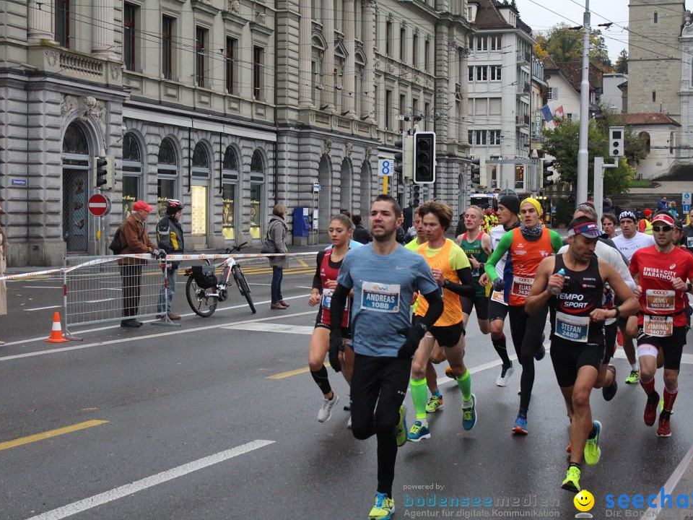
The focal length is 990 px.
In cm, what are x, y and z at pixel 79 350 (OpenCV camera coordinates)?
(-331, 112, 1224)

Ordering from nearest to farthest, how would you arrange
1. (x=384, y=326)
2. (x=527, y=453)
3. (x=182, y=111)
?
(x=384, y=326), (x=527, y=453), (x=182, y=111)

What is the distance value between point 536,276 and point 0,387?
5558mm

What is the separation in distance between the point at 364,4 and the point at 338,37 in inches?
154

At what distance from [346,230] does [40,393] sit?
3495 millimetres

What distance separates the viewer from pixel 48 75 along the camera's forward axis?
28.2 metres

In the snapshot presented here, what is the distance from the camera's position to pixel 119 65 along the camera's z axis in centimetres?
3179

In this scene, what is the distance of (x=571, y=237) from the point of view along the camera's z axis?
6.78 meters

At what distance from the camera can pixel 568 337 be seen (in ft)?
21.9

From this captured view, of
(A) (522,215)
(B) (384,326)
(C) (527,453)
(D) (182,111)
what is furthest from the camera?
(D) (182,111)

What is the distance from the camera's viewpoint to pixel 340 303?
6.14 metres

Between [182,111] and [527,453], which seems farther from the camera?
[182,111]

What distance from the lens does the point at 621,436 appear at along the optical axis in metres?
7.84

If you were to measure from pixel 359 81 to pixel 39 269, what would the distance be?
29740 millimetres

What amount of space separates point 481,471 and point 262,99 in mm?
38430

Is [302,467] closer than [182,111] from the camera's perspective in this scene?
Yes

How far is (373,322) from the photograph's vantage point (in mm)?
5921

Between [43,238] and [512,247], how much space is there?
22125 mm

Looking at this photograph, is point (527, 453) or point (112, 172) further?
point (112, 172)

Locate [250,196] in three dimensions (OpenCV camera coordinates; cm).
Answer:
(-414, -271, 4237)

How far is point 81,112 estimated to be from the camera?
30104 millimetres

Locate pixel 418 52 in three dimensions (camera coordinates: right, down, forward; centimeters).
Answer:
(467, -1348, 6398)

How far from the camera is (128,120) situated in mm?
33445
